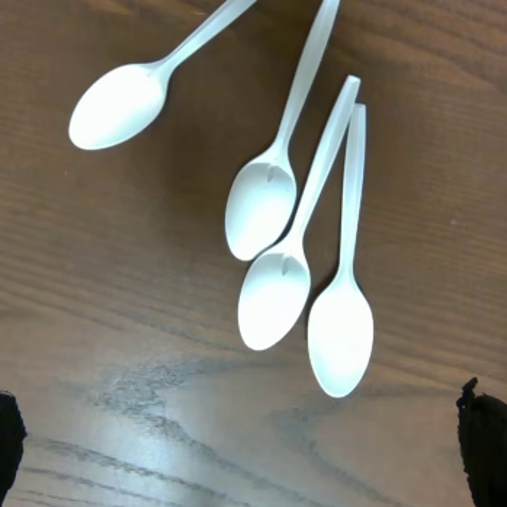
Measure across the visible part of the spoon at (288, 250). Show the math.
Real size ≈ 16.4 cm
Opposite edges: (255, 350), (343, 86)
Apparent size = √((343 − 255)² + (350 − 86)²) = 278 px
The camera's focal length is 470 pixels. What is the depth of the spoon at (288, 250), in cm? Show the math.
Distance = focal length × real size ÷ apparent size = 470 × 16.4 ÷ 278 = 27.7 cm
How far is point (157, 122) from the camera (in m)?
0.275
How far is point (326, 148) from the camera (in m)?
0.278
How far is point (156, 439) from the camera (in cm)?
27.2
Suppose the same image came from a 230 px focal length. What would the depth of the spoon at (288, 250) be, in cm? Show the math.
Distance = focal length × real size ÷ apparent size = 230 × 16.4 ÷ 278 = 13.6 cm
